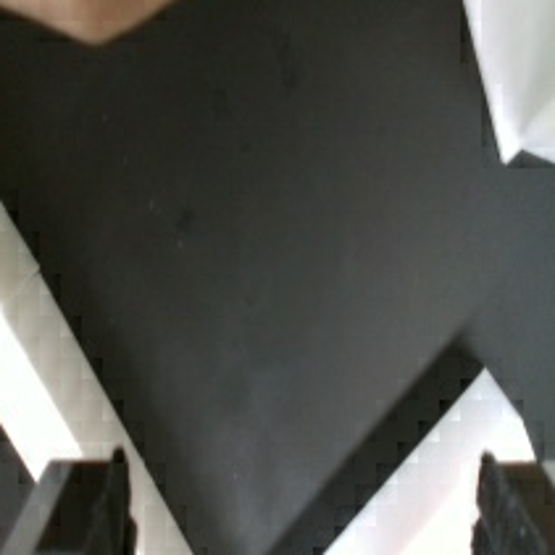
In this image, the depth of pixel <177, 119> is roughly 181mm.
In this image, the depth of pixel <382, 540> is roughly 200mm.
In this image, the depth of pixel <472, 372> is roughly 209mm.
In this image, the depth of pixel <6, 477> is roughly 205mm.
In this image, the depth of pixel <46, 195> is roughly 183mm.
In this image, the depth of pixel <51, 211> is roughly 184mm.
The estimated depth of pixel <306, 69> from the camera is 180mm.
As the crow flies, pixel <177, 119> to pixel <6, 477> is 132mm.
